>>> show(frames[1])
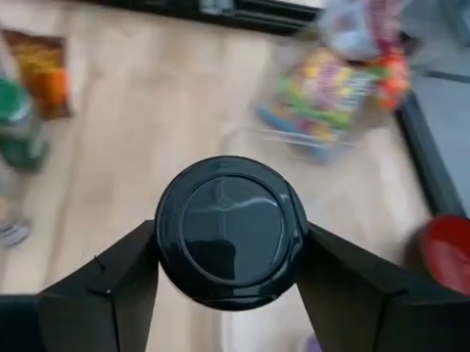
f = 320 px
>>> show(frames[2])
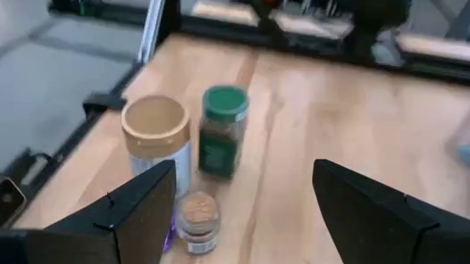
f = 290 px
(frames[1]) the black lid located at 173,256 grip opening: 0.043 m
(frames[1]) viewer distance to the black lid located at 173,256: 0.089 m
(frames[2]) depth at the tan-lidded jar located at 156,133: 0.254 m
